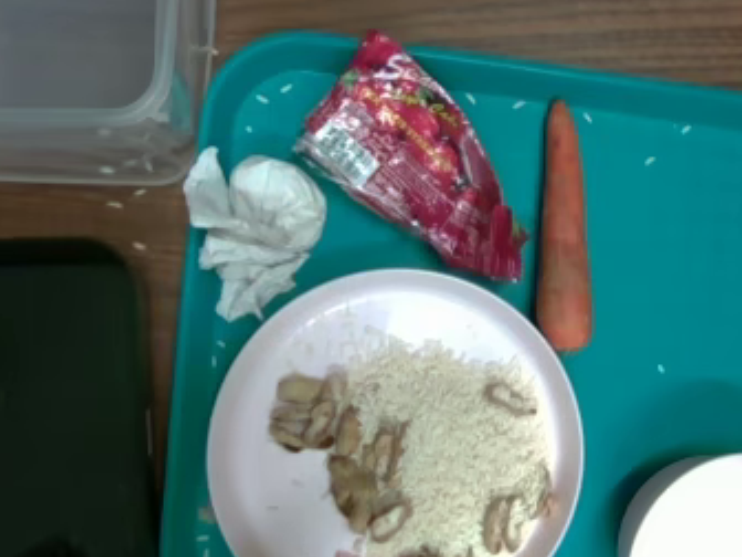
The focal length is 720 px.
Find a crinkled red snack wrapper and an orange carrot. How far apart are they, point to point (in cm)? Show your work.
Crinkled red snack wrapper: pixel (389, 142), depth ≈ 35.2 cm
Orange carrot: pixel (562, 288), depth ≈ 35.6 cm
Gap in the image plane ≈ 11.1 cm
Depth gap = 35.6 − 35.2 = 0.4 cm
Straight-line distance = √(gap in the image plane² + depth gap²) = √(11.1² + 0.4²) = 11.1 cm
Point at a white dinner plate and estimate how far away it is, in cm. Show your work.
Pixel: (283, 527)
Edges: (208, 455), (581, 455)
Size in pixels = 581 − 208 = 373 px
Real size ≈ 18.7 cm
Distance = focal length × real size / size in pixels = 720 × 18.7 / 373 = 36.1 cm
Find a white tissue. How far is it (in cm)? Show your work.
Pixel: (257, 217)
Edges: (245, 160), (278, 293)
Size in pixels = √((278 − 245)² + (293 − 160)²) = 137 px
Real size ≈ 6.5 cm
Distance = focal length × real size / size in pixels = 720 × 6.5 / 137 = 34.2 cm
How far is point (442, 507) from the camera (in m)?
0.37
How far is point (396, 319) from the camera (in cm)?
36.4
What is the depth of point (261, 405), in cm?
35.8
